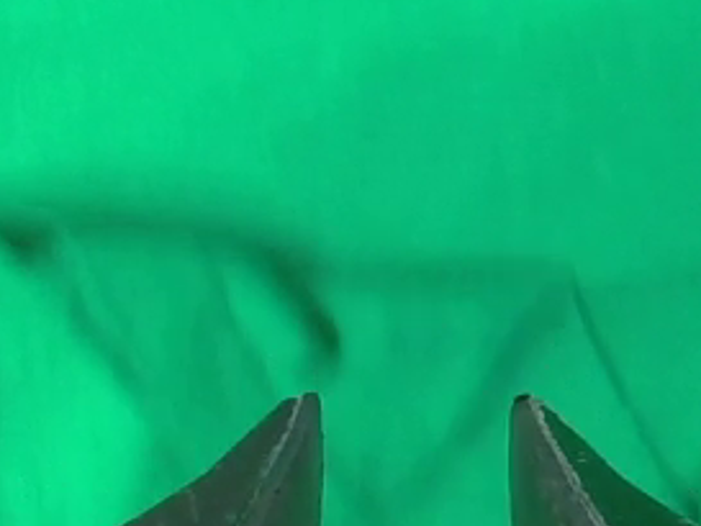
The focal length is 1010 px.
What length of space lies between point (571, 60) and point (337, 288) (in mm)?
65

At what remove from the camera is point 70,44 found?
21.3 centimetres

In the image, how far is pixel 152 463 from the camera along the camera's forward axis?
22.5 centimetres

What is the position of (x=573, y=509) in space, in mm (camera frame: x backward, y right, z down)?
(-97, 22, 24)

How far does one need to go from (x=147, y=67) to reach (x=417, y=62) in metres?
0.06

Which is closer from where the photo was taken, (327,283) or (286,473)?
(286,473)

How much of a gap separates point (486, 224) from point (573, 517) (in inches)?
4.37

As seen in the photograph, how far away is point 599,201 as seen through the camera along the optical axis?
196 millimetres

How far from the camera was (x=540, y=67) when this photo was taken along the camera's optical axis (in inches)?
7.65

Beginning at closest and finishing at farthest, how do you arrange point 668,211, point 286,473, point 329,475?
point 286,473
point 668,211
point 329,475

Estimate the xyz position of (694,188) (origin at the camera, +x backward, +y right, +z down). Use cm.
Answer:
(-19.2, 6.6, -1.4)

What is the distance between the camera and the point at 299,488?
0.12m

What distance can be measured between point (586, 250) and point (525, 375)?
29mm

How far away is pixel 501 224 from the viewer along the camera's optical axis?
0.658ft

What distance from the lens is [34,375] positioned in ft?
0.75

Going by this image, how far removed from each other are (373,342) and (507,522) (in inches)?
1.87

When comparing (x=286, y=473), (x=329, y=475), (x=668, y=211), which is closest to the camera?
(x=286, y=473)

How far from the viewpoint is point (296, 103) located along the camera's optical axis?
20.5cm

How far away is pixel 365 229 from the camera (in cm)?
20.6

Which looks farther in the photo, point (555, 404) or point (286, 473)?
point (555, 404)

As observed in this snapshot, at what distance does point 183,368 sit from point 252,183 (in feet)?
0.14

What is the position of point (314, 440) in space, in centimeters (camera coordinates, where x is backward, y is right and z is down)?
(-13.2, -0.5, 2.3)
